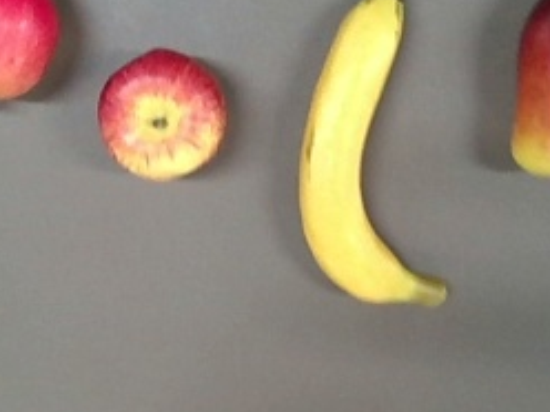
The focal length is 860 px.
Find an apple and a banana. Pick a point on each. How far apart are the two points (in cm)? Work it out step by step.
Apple: at (160, 111), depth ≈ 47.0 cm
Banana: at (358, 262), depth ≈ 51.1 cm
Gap in the image plane ≈ 14.1 cm
Depth gap = 51.1 - 47.0 = 4.1 cm
Straight-line distance = sqrt(gap in the image plane^2 + depth gap^2) = sqrt(14.1^2 + 4.1^2) = 14.7 cm
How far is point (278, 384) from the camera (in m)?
0.567
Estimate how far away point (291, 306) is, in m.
0.555
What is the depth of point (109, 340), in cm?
56.8
